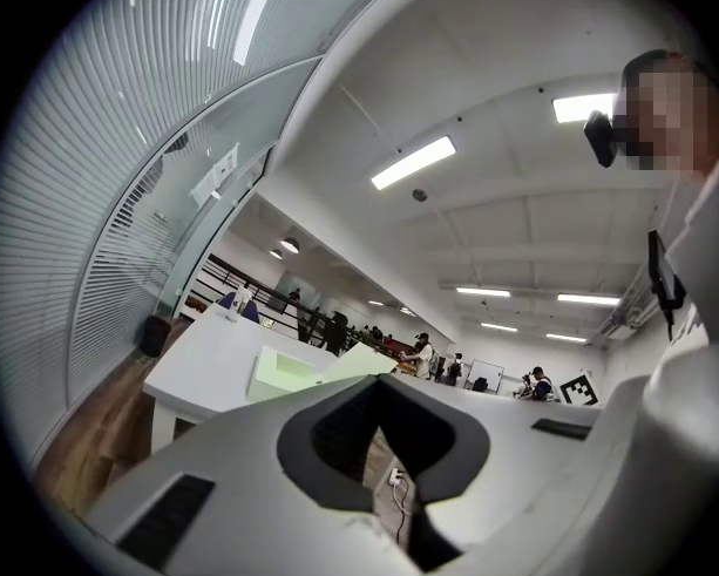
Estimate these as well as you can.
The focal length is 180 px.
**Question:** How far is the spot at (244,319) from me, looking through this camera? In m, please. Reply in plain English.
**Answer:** I'd say 1.03 m.

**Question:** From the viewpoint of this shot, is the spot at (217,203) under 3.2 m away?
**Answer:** yes

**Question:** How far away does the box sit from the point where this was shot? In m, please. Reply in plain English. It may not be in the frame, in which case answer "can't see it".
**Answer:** 0.65 m from the camera.

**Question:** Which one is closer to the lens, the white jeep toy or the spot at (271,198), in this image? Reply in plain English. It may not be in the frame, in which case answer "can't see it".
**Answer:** can't see it

